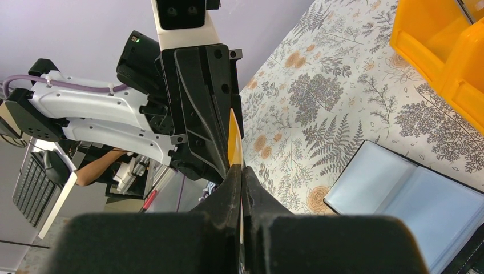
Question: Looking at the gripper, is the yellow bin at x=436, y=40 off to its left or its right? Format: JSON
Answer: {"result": "right"}

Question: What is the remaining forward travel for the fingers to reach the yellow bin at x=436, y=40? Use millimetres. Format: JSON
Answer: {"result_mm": 224}

